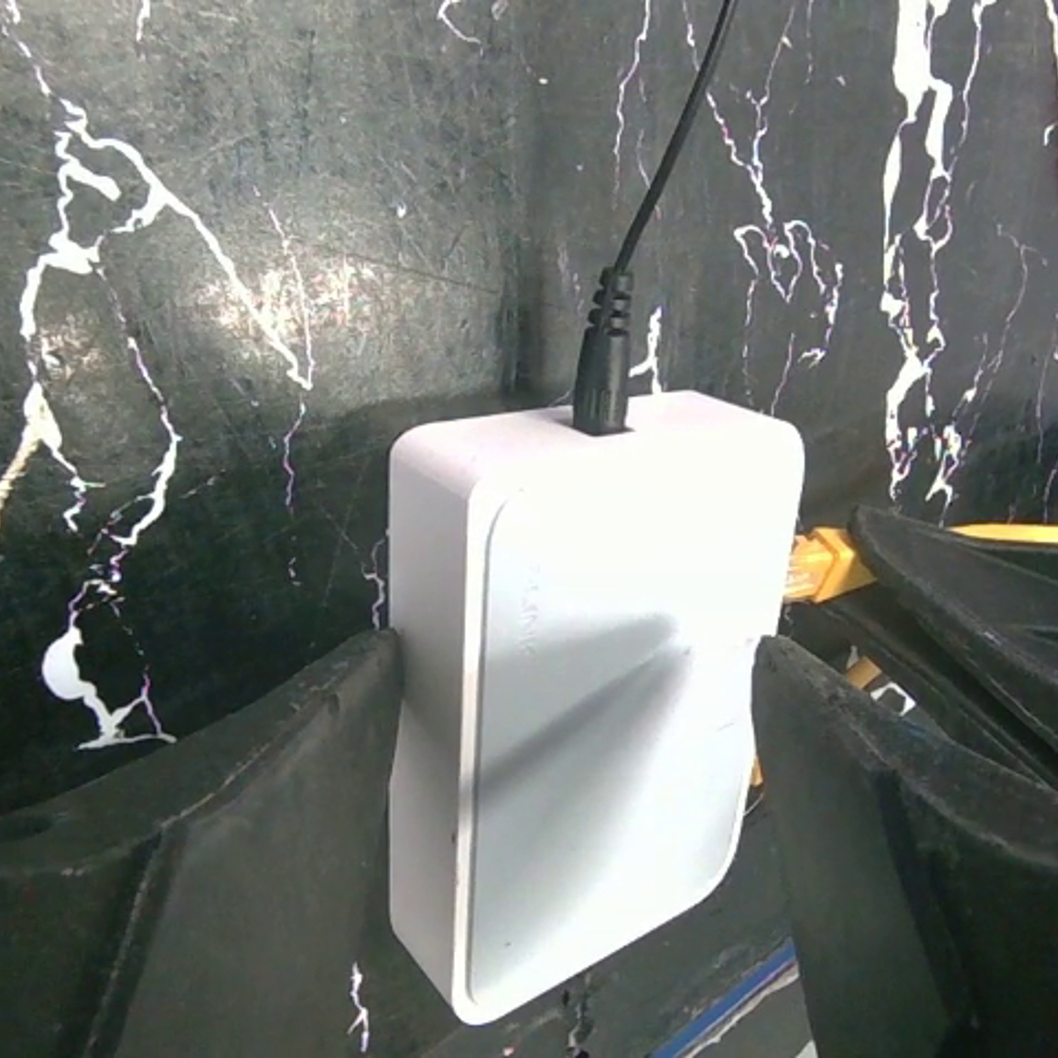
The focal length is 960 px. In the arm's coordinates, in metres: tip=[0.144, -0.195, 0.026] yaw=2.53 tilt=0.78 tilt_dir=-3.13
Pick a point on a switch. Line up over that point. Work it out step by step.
Switch: pixel (594, 684)
Spot straight below the gripper: (569, 651)
Offset right in the picture ≈ 0.001 m
Offset up in the picture ≈ -0.004 m
Picture right, in the arm's axes = (cos(yaw), sin(yaw)) = (cos(2.53), sin(2.53)) = (-0.819, 0.574)
Picture up, in the arm's axes = (-sin(yaw), cos(yaw)) = (-0.574, -0.819)
Move = offset right · picture right + offset up · picture up = 0.001 · (-0.819, 0.574) + (-0.004) · (-0.574, -0.819) = (0.001, 0.004) m
Goal = tip + move = (0.144, -0.195) + (0.001, 0.004) = (0.145, -0.191) m
Length of the move = √(0.001² + 0.004²) = 0.004 m
Lined up before moving (within 0.02 m)? 0.004 < 0.02, so yes
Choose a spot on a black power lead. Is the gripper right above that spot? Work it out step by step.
Black power lead: pixel (607, 353)
Spot straight below the gripper: (569, 651)
Offset right in the picture ≈ 0.010 m
Offset up in the picture ≈ 0.045 m
Picture right, in the arm's axes = (cos(yaw), sin(yaw)) = (cos(2.53), sin(2.53)) = (-0.819, 0.574)
Picture up, in the arm's axes = (-sin(yaw), cos(yaw)) = (-0.574, -0.819)
Move = offset right · picture right + offset up · picture up = 0.010 · (-0.819, 0.574) + 0.045 · (-0.574, -0.819) = (-0.034, -0.031) m
Goal = tip + move = (0.144, -0.195) + (-0.034, -0.031) = (0.110, -0.226) m
Length of the move = √((-0.034)² + (-0.031)²) = 0.046 m
Lined up (within 0.02 m)? 0.046 ≥ 0.02, so no
